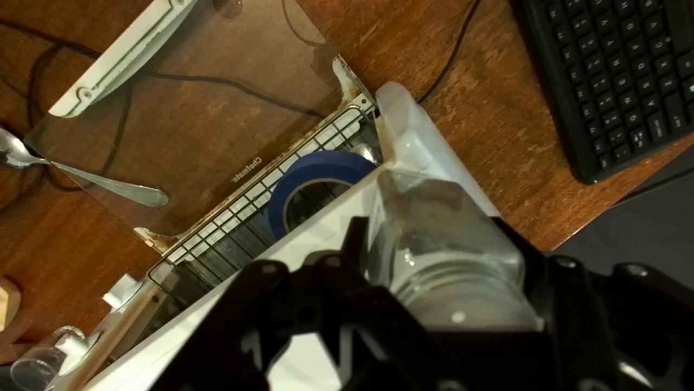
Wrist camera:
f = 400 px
At what distance from the camera does the spoon at pixel [124, 190] appear, in meters? No need to be exact. Answer in JSON.
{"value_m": 0.43}

Distance from camera to the spot at [26, 93]: does it exceed 0.2 m? Answer in JSON.
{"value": true}

Camera distance of the blue tape roll at pixel [328, 163], in meters? No need to be exact. Answer in JSON.
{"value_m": 0.32}

Let me check the distance from the blue tape roll at pixel [328, 163] to the spoon at pixel [124, 190]. [meters] No need to be exact. Answer in JSON.
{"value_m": 0.25}

depth check: the spot at [226, 196] vs the spot at [162, 44], which is farther
Answer in JSON.
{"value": "spot at [226, 196]"}

